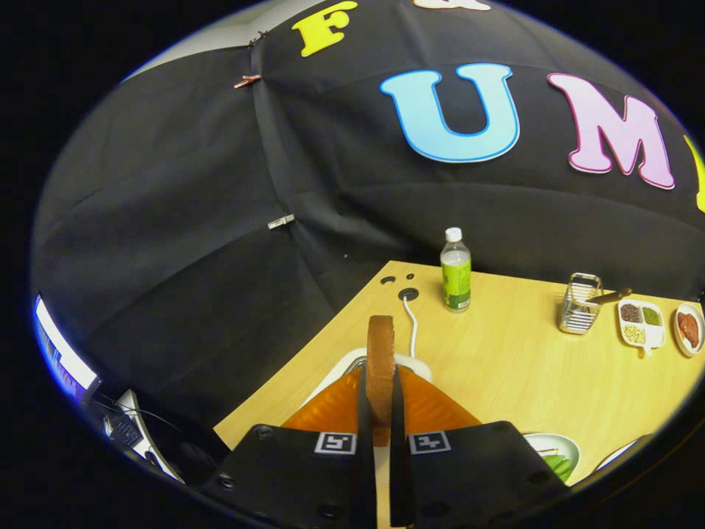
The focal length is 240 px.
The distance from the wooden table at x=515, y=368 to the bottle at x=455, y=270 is 24.9 centimeters.
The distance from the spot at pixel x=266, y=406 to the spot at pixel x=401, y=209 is 67.2 centimeters.
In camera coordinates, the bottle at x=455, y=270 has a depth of 44.4 centimeters.
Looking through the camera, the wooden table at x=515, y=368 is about 30.6 centimeters away.
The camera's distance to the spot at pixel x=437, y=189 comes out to 57.6 centimeters.
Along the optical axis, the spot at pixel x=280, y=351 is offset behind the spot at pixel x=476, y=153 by 35.4 centimeters.
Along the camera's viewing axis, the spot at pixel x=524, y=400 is 24.5 centimeters out.
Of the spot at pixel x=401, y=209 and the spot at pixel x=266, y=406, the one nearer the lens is the spot at pixel x=266, y=406.
